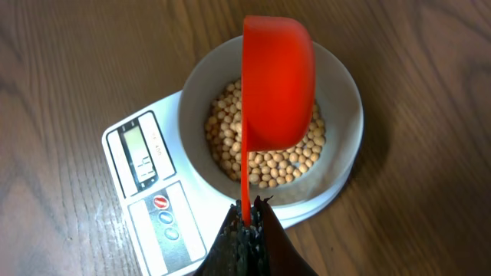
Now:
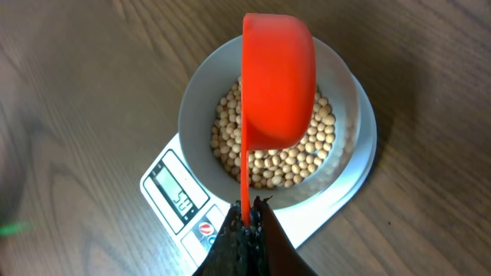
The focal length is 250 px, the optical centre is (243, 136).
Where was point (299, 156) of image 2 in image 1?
[282, 162]
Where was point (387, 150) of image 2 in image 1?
[352, 186]
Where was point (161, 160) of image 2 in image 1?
[137, 118]
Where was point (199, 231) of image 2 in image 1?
[151, 203]
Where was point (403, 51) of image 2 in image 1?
[392, 107]
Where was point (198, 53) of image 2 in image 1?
[212, 29]
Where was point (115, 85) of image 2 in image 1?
[110, 23]
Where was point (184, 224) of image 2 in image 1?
[138, 190]
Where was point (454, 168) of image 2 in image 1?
[398, 218]
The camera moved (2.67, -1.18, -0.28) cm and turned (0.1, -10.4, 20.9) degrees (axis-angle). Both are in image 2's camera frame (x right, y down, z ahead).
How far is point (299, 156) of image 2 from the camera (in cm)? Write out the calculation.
In image 1: (282, 162)
Lens distortion: small
With the camera's turn undone = (282, 162) rotated by (-0.1, 10.4, -20.9) degrees = (337, 139)
Shift in x = 337 - 299 = 38 px
Pixels from centre = 337 - 243 = 94 px
Depth = (focal length * move right - pixels from centre * move ahead) / shift = (250 * 2.67 - 94 * (-0.28)) / 38 = (667.5 - (-26.32)) / 38 = 693.82 / 38 = 18.3 cm
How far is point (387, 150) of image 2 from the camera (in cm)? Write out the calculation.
In image 1: (352, 186)
Lens distortion: small
With the camera's turn undone = (352, 186) rotated by (-0.1, 10.4, -20.9) degrees = (423, 136)
Shift in x = 423 - 387 = 36 px
Pixels from centre = 423 - 243 = 180 px
Depth = (focal length * move right - pixels from centre * move ahead) / shift = (250 * 2.67 - 180 * (-0.28)) / 36 = (667.5 - (-50.4)) / 36 = 717.9 / 36 = 19.9 cm
